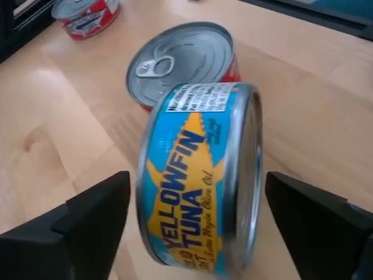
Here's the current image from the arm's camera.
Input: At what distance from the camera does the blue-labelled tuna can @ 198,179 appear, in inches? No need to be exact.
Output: 3 inches.
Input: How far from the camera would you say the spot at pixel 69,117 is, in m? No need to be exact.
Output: 0.25 metres.
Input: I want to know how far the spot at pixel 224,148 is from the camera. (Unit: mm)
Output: 80 millimetres.
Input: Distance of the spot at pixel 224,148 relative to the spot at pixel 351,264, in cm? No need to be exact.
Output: 5 centimetres.
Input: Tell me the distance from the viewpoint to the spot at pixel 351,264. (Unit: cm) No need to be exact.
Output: 7 centimetres.
